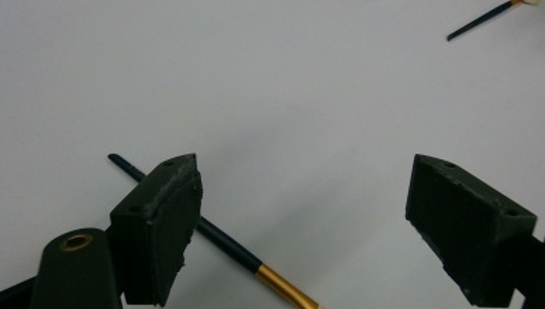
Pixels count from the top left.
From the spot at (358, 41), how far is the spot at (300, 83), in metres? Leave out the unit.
0.075

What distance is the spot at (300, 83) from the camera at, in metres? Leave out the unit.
0.231

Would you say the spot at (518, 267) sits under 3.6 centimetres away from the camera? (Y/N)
N

